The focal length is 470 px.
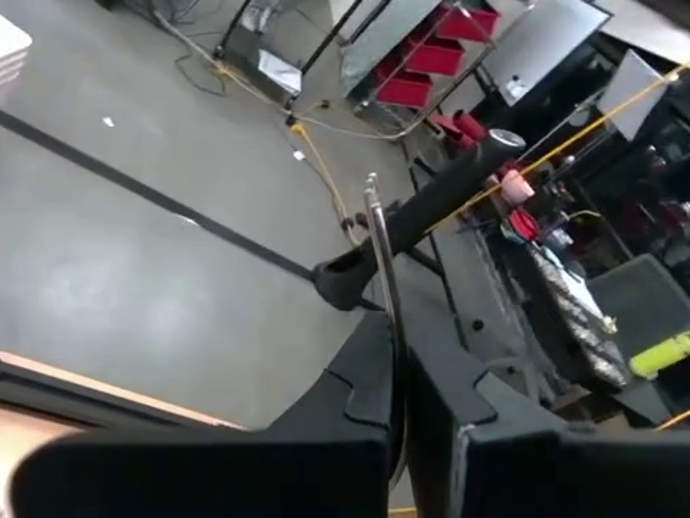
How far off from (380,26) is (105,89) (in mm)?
2465

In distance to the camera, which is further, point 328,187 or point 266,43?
point 266,43

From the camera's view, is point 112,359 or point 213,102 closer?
point 112,359

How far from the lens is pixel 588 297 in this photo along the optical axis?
5.937 ft

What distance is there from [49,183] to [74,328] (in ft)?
1.68

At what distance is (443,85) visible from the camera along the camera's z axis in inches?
148.85

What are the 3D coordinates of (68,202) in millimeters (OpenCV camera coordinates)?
(-871, -179, 1465)

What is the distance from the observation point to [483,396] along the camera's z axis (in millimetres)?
66

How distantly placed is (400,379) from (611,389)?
151.5 cm

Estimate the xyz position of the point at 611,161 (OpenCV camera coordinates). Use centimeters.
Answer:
(195.6, -71.2, 338.6)

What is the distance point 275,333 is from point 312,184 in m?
1.10

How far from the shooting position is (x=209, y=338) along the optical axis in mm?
1512

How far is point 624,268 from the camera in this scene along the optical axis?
2505 mm

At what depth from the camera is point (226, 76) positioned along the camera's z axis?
2.65 m

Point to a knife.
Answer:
[385, 271]

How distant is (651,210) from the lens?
3.08 meters

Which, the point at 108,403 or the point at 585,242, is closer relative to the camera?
the point at 108,403

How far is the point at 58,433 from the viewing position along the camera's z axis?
1.013 feet
